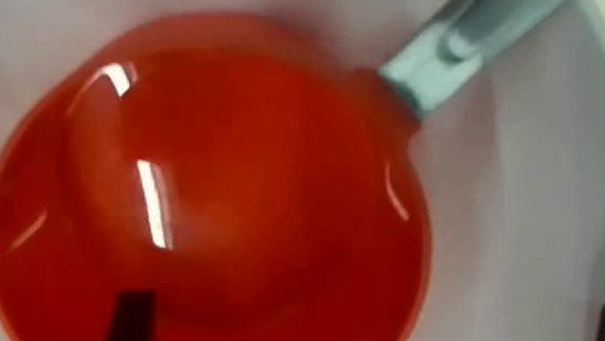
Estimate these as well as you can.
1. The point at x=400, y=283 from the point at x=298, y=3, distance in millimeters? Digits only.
70
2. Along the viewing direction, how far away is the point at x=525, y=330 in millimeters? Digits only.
184
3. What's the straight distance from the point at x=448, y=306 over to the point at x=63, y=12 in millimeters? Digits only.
117
